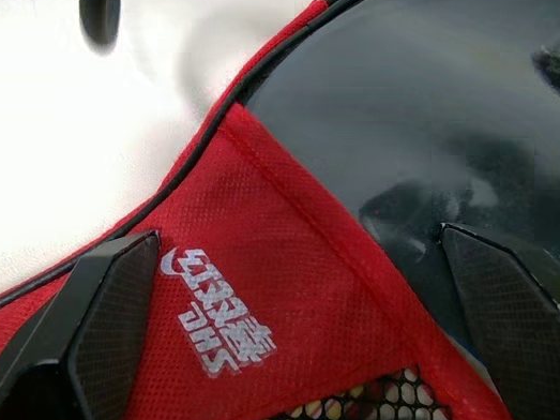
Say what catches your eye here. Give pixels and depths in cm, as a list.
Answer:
- case [271,270]: 9.7 cm

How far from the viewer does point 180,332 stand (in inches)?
3.47

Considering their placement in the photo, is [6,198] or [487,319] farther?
[6,198]

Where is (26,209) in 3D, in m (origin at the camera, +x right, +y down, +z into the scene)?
(-0.076, 0.000, 0.121)

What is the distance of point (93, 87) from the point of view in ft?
0.476

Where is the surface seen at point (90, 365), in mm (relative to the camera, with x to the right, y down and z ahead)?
(-29, 24, 62)

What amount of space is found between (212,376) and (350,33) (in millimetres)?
104

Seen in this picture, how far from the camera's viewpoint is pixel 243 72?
123 mm

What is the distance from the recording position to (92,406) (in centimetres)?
6.2

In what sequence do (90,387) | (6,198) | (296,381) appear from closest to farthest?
(90,387) < (296,381) < (6,198)

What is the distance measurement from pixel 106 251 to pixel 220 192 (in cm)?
3.5

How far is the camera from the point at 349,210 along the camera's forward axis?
112mm

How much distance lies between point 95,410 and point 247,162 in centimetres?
6.9

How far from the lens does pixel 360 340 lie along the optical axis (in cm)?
8.9

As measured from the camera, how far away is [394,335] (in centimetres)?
9.1

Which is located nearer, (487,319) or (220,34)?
(487,319)

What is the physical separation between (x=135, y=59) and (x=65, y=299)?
0.112 meters

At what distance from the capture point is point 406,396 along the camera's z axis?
0.286 feet
